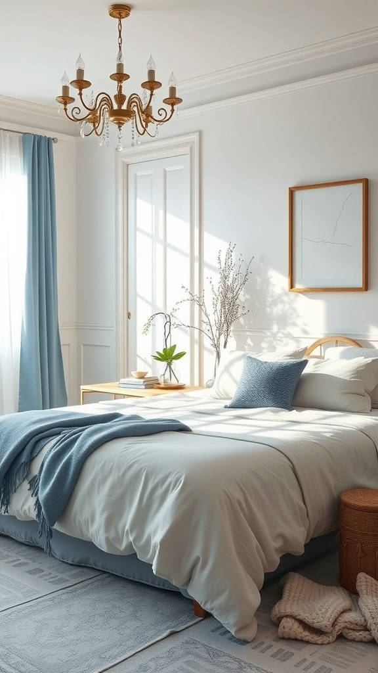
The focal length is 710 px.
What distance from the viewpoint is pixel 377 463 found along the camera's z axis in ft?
11.5

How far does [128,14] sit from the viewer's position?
410 centimetres

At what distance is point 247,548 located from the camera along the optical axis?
2.65m

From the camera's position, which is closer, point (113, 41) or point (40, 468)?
point (40, 468)

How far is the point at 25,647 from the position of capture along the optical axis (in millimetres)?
2516

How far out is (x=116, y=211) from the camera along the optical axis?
630cm

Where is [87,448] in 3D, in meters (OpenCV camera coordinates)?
(-0.45, 0.49, 3.10)

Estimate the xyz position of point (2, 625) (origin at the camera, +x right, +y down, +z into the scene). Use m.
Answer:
(-0.71, 1.10, 2.69)

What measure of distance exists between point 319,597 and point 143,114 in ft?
8.96

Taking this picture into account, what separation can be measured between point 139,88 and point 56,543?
3749mm

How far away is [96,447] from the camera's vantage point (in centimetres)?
312

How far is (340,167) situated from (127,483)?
2.85 m

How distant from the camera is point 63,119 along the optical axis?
6395 mm

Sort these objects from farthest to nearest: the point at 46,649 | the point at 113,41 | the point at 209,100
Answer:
1. the point at 209,100
2. the point at 113,41
3. the point at 46,649

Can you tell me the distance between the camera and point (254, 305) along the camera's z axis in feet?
17.3

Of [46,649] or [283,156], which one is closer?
[46,649]

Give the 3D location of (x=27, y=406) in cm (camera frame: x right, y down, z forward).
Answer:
(-137, 60, 603)

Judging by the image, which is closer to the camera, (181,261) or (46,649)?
(46,649)

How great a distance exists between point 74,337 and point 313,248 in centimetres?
272

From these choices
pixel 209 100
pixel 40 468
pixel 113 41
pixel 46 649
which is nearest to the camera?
pixel 46 649

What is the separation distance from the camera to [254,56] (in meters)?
4.85

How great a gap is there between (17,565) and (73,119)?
2361 millimetres

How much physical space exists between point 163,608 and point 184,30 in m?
3.38
